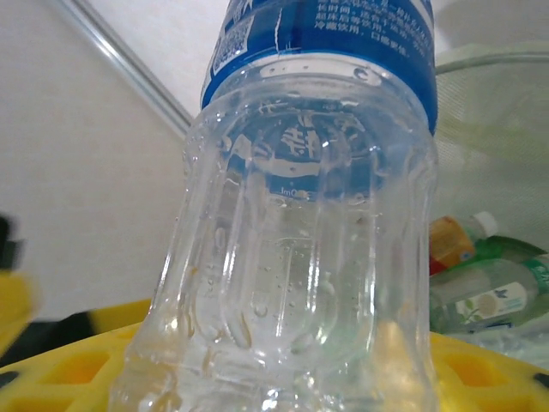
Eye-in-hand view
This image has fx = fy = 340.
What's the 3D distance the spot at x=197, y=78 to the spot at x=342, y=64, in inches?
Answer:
About 25.2 in.
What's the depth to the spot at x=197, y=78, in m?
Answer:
About 0.654 m.
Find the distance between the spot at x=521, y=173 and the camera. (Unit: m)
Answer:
About 0.349 m.
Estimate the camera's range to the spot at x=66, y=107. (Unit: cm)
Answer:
About 61.3 cm.
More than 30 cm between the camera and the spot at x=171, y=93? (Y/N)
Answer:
Y.
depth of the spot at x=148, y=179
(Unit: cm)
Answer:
About 73.8 cm.
